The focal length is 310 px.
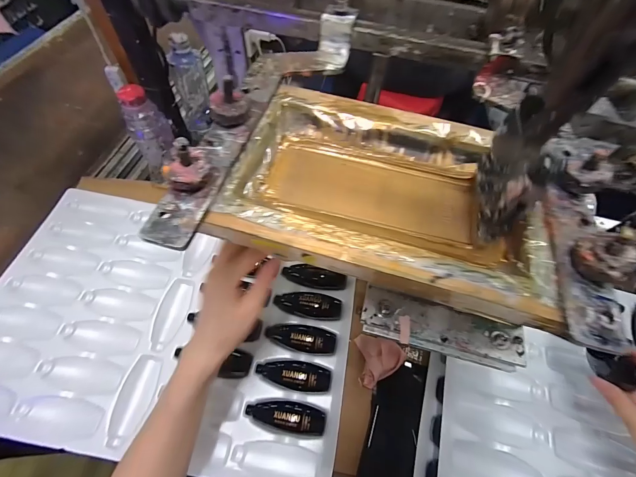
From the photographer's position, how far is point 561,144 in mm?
255

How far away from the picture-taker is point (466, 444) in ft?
1.19

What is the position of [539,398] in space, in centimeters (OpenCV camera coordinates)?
(28.5, 20.6, 39.2)

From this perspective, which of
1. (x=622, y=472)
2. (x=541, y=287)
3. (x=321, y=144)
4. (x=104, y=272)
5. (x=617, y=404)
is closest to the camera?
(x=541, y=287)

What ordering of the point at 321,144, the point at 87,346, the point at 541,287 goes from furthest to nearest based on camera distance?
the point at 87,346, the point at 321,144, the point at 541,287

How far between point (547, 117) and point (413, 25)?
0.22 metres

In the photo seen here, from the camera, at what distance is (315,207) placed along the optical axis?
238 mm

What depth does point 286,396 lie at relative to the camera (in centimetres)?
41.4

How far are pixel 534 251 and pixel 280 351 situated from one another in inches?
13.61

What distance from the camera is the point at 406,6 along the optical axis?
0.31m

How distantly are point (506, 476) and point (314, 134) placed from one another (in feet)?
1.42

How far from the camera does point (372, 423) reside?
0.41 m

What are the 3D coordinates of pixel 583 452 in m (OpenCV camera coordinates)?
(0.317, 0.255, 0.365)

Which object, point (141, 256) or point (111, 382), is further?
point (141, 256)

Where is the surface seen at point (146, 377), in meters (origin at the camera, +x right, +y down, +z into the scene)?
(-0.239, 0.193, 0.426)

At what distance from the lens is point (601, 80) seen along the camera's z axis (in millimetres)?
147

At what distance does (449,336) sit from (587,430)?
11.51 inches

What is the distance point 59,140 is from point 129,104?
47.2 cm

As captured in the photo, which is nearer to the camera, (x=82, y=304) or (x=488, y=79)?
(x=488, y=79)

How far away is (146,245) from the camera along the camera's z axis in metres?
0.51

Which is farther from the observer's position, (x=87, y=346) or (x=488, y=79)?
(x=87, y=346)

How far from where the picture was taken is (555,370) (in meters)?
0.41

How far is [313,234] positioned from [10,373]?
49.5 cm
